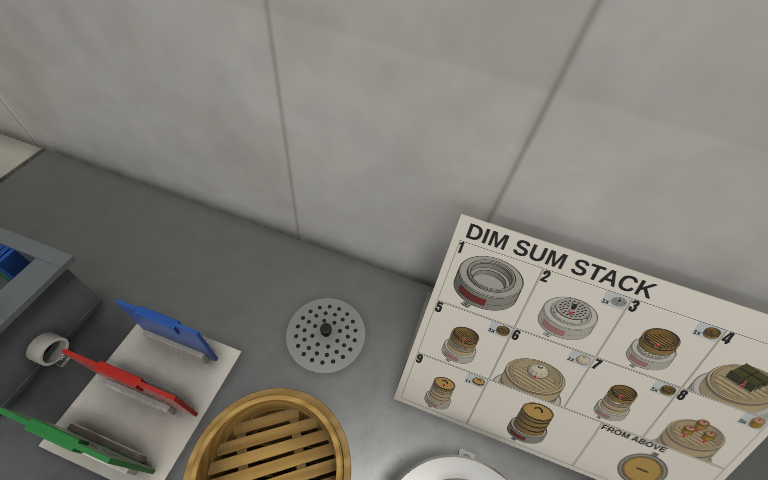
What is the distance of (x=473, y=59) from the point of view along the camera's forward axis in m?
0.370

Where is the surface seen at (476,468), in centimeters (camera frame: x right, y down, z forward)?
(11.2, 27.7, 46.8)

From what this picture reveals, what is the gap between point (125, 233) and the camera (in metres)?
0.694

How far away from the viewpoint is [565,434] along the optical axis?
517 millimetres

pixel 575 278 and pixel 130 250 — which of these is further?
pixel 130 250

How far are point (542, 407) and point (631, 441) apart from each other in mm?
116

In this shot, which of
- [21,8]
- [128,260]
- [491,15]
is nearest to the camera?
[491,15]

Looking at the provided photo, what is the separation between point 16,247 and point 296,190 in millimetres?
370

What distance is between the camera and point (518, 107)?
391mm

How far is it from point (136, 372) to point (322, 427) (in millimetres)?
307

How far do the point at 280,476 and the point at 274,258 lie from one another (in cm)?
36.7

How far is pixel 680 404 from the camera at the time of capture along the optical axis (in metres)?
0.462

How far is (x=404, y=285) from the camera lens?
68.7cm

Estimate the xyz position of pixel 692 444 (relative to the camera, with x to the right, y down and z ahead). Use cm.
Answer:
(38.2, 25.3, 47.7)

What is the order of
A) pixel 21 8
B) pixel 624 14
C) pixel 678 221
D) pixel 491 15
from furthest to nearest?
pixel 21 8
pixel 678 221
pixel 491 15
pixel 624 14

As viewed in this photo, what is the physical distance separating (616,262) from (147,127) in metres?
0.733

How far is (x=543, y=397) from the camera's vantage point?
1.656 feet

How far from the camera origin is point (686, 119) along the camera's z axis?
34.6 centimetres

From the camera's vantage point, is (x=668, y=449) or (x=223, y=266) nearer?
(x=668, y=449)

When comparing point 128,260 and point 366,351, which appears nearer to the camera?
point 366,351

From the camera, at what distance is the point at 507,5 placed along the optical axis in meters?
0.326

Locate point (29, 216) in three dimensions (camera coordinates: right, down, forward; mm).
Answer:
(-640, -42, 696)

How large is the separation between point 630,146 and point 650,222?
0.111 metres
